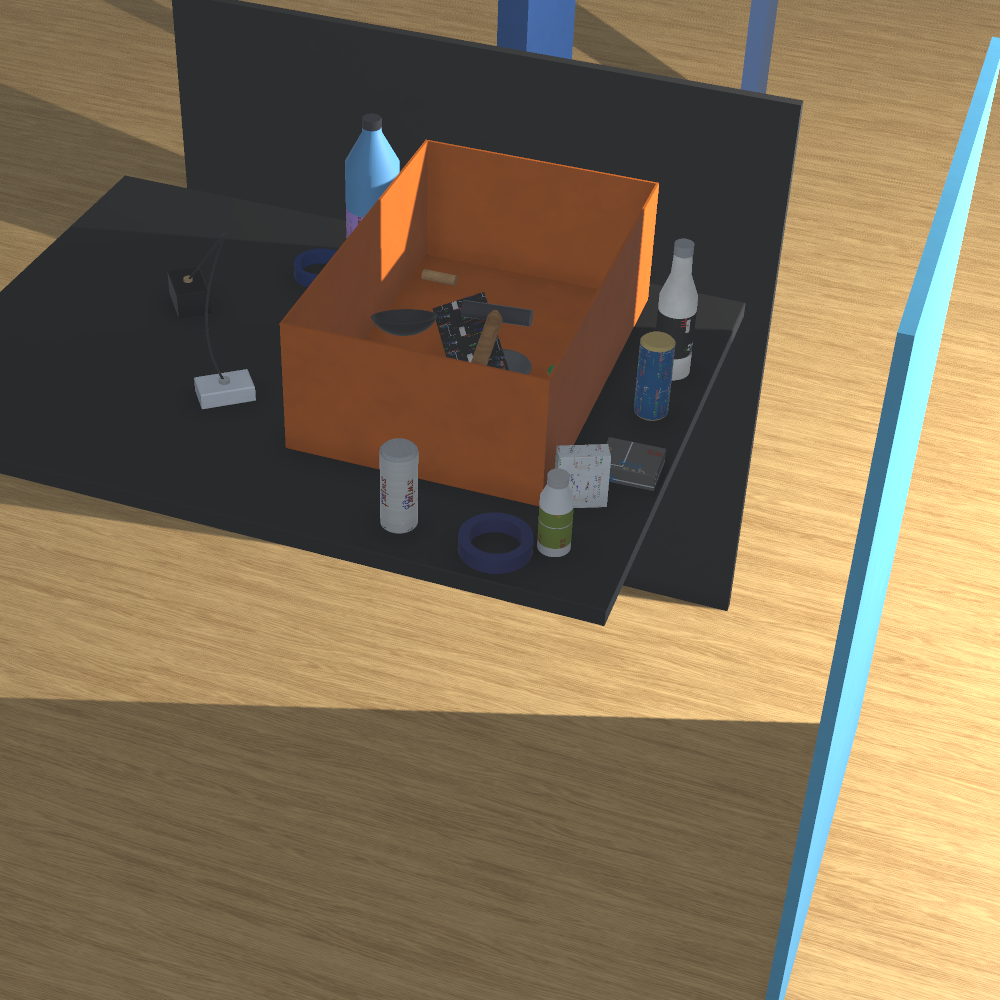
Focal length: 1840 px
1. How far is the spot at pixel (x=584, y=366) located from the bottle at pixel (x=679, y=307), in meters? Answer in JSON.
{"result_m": 0.21}
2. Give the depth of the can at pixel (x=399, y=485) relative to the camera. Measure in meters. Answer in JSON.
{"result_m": 2.53}
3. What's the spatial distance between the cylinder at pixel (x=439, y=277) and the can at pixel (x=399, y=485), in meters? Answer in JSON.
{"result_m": 0.67}
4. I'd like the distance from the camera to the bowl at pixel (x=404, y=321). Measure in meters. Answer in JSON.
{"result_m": 2.93}
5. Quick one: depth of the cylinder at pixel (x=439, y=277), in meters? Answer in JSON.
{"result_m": 3.10}
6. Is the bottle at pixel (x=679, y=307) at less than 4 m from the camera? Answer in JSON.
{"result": true}
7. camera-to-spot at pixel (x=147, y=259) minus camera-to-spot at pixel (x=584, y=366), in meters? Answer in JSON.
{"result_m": 0.43}
